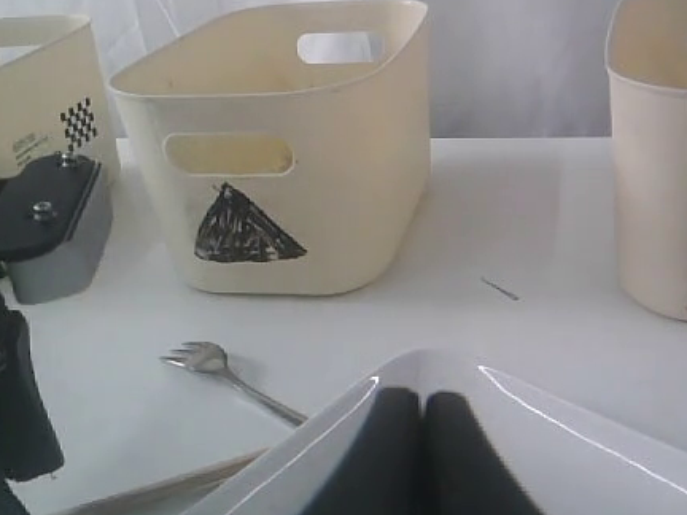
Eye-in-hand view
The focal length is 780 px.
How far left or right should I steer the arm to line up with the plate at (660, 504)? Reply in plain English.
To be in line with the plate at (660, 504), the fingertips should slide 10.7 centimetres to the right.
so is the chopstick at (155, 496) left of the tool tip or what
yes
How far ahead of the fingertips is the metal fork at (225, 369), measured along the gripper's pointing direction? Reply in plain English.
Along the gripper's pointing direction, the metal fork at (225, 369) lies ahead of the fingertips by 32.3 centimetres.
Project the fingertip-to-chopstick at (155, 496) vector onto the approach axis: how long is it? Reply in plain English.
The along-axis distance from the fingertips to the chopstick at (155, 496) works out to 22.1 centimetres.
What left-right shift would put the TCP in line with the metal fork at (225, 369)? Reply in plain English.
The side-to-side move that centers the gripper on the metal fork at (225, 369) is 11.6 centimetres to the left.
Estimate the distance between the camera and the plate at (660, 504). Reply in plain English.
Judging by eye, the plate at (660, 504) is 34.2 centimetres from the camera.
